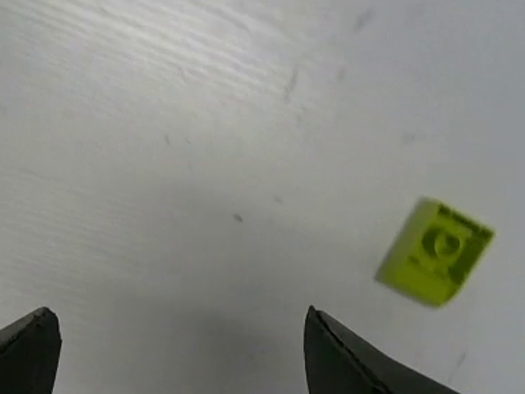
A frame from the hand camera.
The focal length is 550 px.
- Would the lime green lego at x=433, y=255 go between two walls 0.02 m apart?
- No
